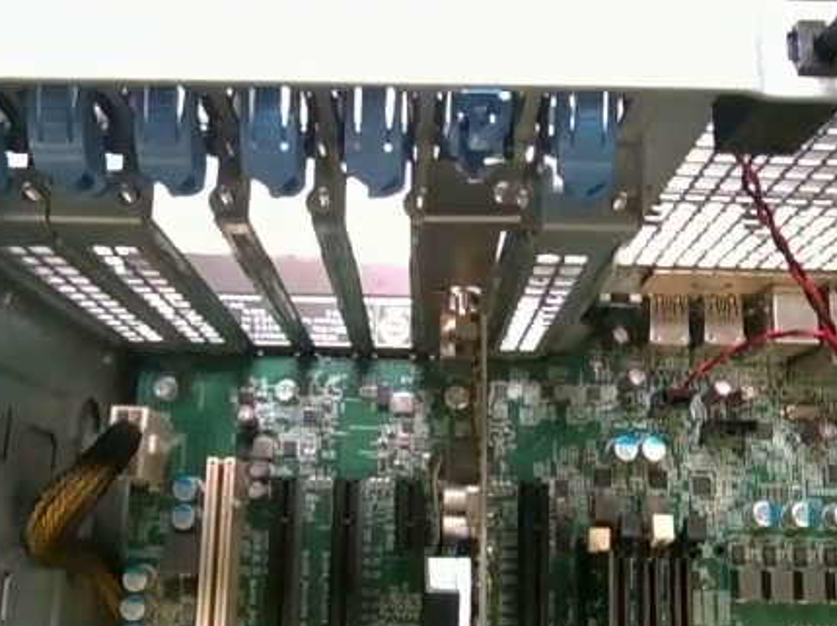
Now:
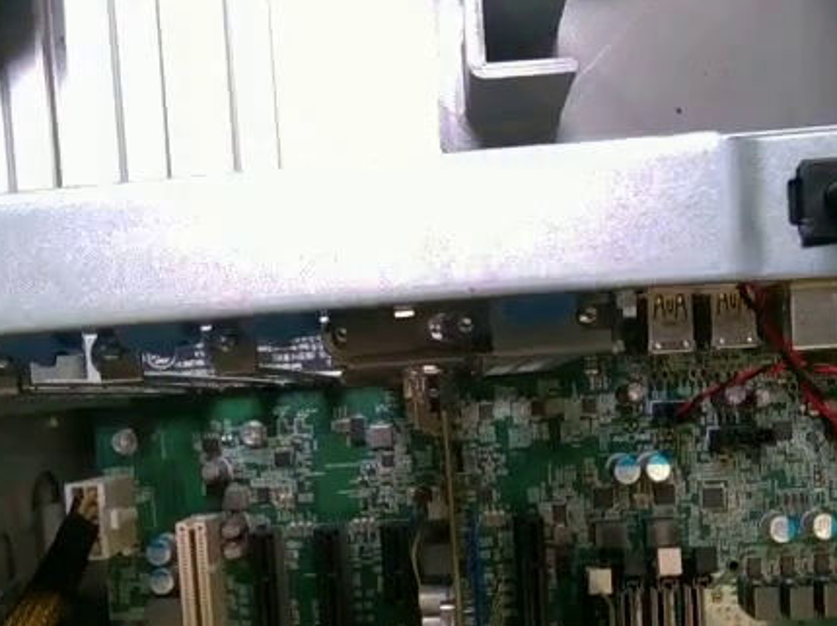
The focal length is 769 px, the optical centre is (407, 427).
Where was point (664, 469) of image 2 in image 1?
[659, 450]
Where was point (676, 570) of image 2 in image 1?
[669, 535]
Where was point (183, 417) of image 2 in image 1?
[224, 372]
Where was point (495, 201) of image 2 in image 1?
[576, 22]
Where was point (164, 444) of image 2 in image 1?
[202, 395]
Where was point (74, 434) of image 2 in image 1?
[122, 374]
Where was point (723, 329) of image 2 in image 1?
[714, 327]
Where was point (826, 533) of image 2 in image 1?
[804, 521]
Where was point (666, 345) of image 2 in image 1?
[665, 336]
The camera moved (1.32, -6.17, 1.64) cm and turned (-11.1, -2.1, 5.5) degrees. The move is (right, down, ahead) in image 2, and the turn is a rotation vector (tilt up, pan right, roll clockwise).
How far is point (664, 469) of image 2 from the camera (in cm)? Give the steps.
Same point in image 1: (659, 450)
Lens distortion: small
Without the rotation = (659, 450) rotated by (11.1, 2.1, -5.5) degrees = (689, 273)
Disparity in y = 273 - 469 = -196 px
Pixels from centre = 273 - 427 = -154 px
Depth = (focal length * move down - pixels from centre * move ahead) / disparity = (769 * (-6.17) - (-154) * 1.64) / (-196) = (-4744.73 - (-252.56)) / (-196) = -4492.17 / (-196) = 22.9 cm
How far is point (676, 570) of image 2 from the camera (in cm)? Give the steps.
Same point in image 1: (669, 535)
Lens distortion: small
Without the rotation = (669, 535) rotated by (11.1, 2.1, -5.5) degrees = (702, 359)
Disparity in y = 359 - 570 = -211 px
Pixels from centre = 359 - 427 = -68 px
Depth = (focal length * move down - pixels from centre * move ahead) / disparity = (769 * (-6.17) - (-68) * 1.64) / (-211) = (-4744.73 - (-111.52)) / (-211) = -4633.21 / (-211) = 22.0 cm
